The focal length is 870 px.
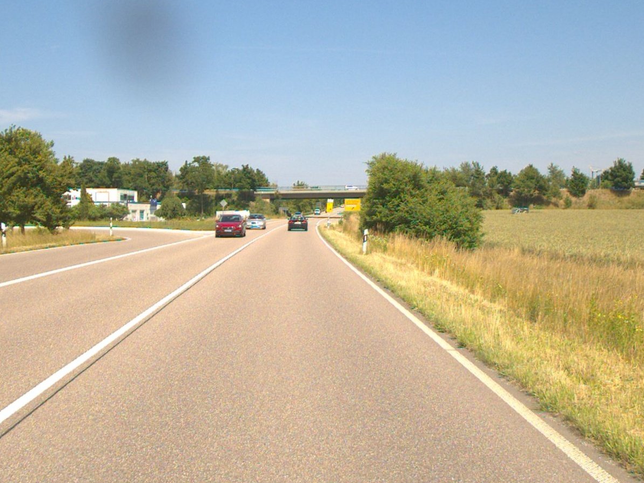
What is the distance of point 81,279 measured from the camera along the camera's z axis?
19.5 metres

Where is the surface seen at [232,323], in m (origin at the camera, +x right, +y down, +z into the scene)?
(-1.24, 1.09, 12.08)

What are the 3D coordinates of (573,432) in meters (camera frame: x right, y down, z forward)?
(1.79, 1.30, 6.33)

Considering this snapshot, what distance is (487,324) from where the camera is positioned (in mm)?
11583

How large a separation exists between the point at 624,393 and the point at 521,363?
143 centimetres

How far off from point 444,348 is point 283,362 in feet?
7.15

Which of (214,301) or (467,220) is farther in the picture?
(467,220)

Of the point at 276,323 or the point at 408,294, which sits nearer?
the point at 276,323

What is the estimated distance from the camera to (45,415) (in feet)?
21.7

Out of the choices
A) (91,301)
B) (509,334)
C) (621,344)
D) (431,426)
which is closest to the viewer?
(431,426)

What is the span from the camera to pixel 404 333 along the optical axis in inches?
447

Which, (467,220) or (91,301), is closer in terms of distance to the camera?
(91,301)

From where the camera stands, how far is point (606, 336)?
12.2 m

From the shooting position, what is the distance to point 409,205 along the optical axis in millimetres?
53173

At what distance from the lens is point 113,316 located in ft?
41.8

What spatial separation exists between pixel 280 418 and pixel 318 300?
891cm

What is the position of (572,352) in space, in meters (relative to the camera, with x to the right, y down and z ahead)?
(2.92, 1.23, 10.29)

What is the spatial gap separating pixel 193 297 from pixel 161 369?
7216 millimetres

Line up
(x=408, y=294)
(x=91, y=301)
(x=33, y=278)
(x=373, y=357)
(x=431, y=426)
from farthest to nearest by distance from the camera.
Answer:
(x=33, y=278), (x=408, y=294), (x=91, y=301), (x=373, y=357), (x=431, y=426)

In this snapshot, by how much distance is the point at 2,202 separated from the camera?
42.1 meters

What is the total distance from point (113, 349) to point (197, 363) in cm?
142

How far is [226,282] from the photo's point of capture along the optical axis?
62.7 ft

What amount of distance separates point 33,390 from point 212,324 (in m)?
4.71
